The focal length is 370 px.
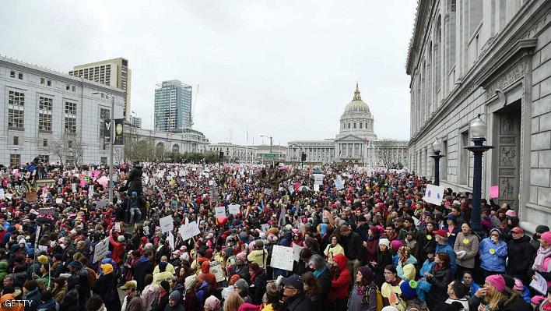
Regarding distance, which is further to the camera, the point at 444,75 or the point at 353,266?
the point at 444,75

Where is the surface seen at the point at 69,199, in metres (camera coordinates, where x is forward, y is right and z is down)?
(21.11, -11.61, 2.50)

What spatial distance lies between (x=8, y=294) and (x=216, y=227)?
27.0 feet

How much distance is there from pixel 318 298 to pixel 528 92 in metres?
7.99

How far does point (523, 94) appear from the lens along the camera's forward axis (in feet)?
32.1

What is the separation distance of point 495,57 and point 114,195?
72.4 feet

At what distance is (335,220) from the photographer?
10250mm

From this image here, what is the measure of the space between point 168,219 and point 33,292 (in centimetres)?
556

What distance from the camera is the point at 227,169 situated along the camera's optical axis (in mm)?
46938

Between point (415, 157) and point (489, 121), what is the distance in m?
37.1

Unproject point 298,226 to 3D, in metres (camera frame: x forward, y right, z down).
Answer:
(17.11, 1.05, 3.24)

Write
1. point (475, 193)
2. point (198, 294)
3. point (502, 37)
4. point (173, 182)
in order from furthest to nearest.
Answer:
point (173, 182) > point (502, 37) > point (475, 193) > point (198, 294)

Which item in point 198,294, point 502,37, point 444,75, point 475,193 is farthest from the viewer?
point 444,75

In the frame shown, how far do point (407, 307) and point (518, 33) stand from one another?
27.6ft

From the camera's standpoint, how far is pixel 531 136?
948cm

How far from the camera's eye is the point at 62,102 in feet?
207

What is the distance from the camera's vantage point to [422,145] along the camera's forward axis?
3878 cm

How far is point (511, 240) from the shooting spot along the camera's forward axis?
22.1 feet

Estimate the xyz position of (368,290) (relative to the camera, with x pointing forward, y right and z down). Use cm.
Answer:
(560, 139, 201)

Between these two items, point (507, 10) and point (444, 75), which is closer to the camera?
point (507, 10)

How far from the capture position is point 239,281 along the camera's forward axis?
6.04m

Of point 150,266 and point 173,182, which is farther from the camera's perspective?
point 173,182

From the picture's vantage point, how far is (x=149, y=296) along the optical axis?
651 centimetres
